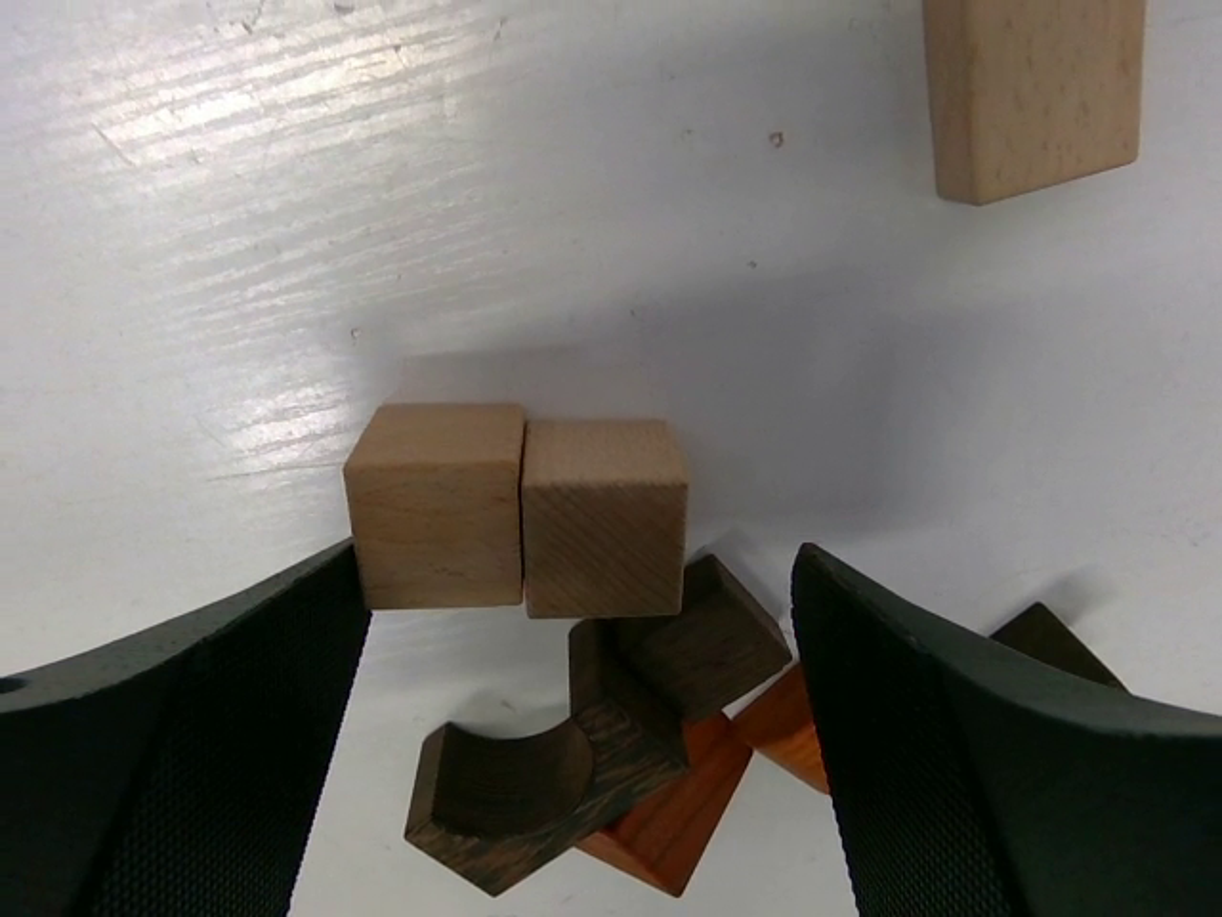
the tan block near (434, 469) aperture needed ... 2.9 cm.
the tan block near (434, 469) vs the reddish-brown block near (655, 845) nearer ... The tan block.
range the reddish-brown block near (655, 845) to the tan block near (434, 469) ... 10.9 cm.
